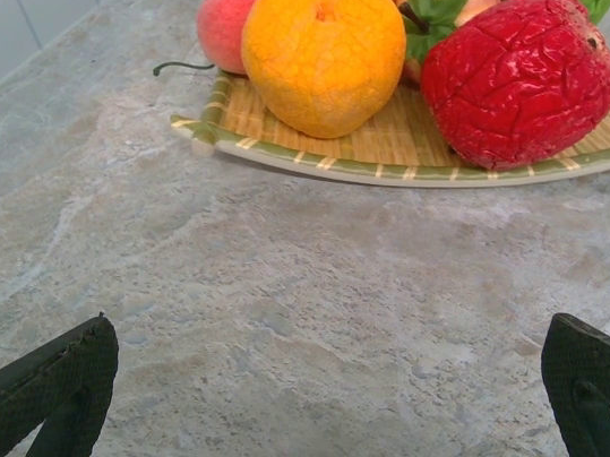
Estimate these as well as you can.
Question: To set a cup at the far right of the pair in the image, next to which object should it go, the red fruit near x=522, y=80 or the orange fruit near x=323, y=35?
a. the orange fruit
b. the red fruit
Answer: b

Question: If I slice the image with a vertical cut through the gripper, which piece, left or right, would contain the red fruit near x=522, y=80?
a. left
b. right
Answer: b

